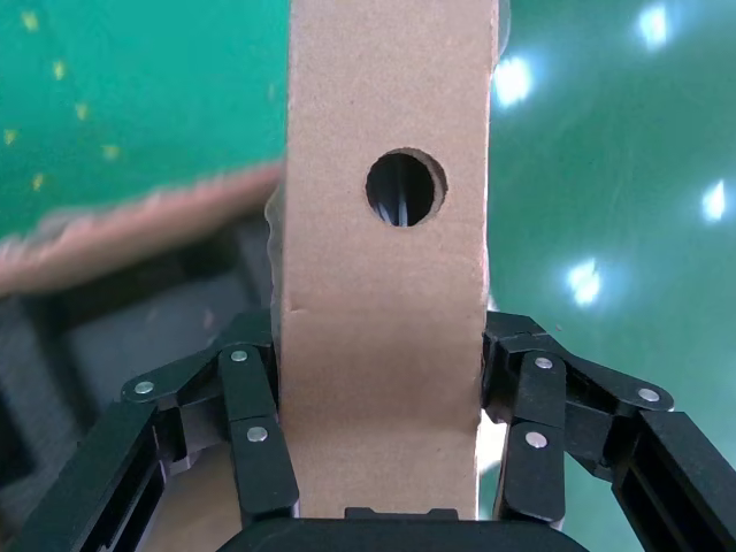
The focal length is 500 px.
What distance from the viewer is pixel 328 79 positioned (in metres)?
0.12

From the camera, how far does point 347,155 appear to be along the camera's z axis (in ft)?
0.38

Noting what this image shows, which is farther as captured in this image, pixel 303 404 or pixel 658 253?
pixel 658 253

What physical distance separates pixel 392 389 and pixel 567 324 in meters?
0.65

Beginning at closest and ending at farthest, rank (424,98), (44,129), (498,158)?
1. (424,98)
2. (44,129)
3. (498,158)

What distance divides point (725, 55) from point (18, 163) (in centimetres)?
99.7

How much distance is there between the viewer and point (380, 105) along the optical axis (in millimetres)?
116

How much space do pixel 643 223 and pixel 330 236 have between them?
75.8 centimetres

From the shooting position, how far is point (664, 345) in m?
0.74

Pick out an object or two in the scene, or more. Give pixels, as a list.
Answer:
- box (385, 230)

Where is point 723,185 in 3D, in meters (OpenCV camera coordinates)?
(0.545, -0.138, 0.787)

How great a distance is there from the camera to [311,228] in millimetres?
117

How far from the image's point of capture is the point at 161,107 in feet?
1.82

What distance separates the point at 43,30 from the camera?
0.52 meters

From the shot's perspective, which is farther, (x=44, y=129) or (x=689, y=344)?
(x=689, y=344)

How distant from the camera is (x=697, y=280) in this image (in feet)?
2.51

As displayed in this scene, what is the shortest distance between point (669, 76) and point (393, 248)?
0.86 metres

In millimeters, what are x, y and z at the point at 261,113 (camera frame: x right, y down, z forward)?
(-127, -194, 594)
